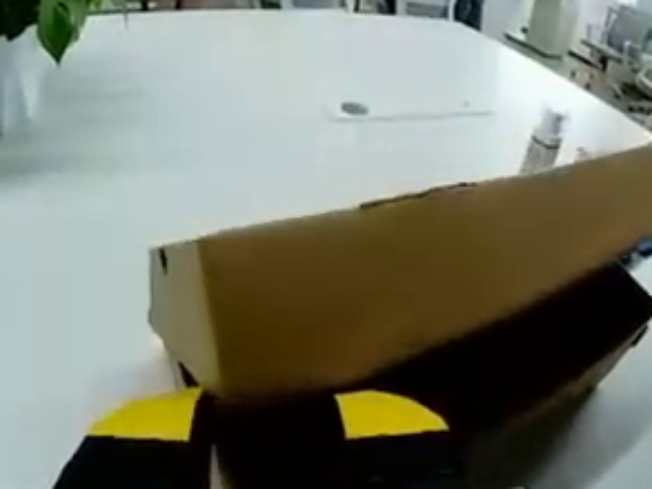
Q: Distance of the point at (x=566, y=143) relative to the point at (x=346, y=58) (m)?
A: 0.424 metres
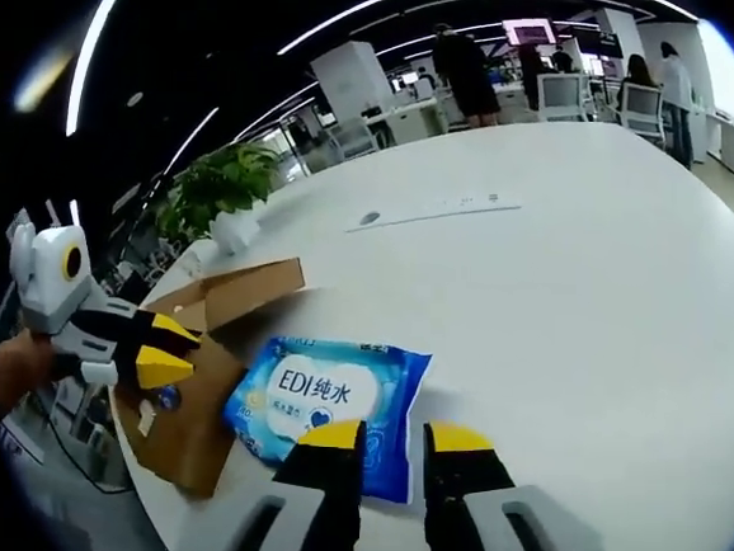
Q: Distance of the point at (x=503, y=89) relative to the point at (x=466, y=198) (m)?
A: 2.760 metres
